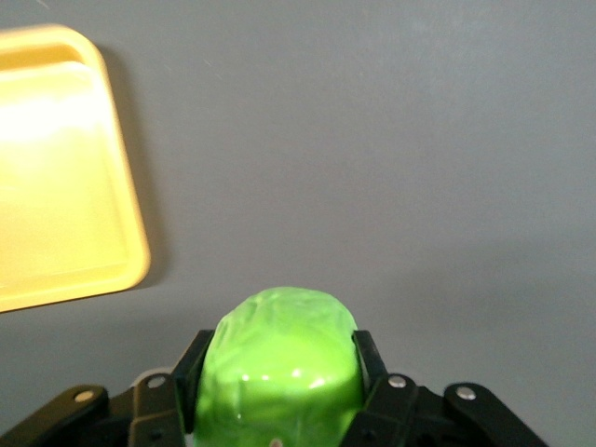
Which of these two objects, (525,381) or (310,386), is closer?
(310,386)

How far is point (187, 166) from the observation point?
0.401 m

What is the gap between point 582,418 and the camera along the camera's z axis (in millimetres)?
478

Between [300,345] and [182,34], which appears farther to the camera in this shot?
[182,34]

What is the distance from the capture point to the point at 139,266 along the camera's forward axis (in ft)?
1.290

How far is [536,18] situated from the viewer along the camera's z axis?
0.399 metres

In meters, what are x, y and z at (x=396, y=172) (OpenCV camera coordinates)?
(0.111, -0.060, 0.416)

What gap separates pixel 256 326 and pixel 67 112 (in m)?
0.372

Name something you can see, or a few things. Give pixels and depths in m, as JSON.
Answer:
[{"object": "apple", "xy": [279, 363], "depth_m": 0.123}]

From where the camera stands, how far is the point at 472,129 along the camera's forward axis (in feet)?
1.357

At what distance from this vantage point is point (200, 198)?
0.407 m

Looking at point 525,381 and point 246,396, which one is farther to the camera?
point 525,381

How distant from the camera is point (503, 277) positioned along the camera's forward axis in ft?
1.452

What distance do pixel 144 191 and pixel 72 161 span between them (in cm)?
8.3

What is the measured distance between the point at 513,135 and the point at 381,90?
6.52 inches

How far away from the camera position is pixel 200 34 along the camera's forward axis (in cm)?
38.2

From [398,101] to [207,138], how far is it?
0.712 feet

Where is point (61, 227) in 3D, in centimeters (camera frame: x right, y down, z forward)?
(-26.7, 0.3, 40.0)
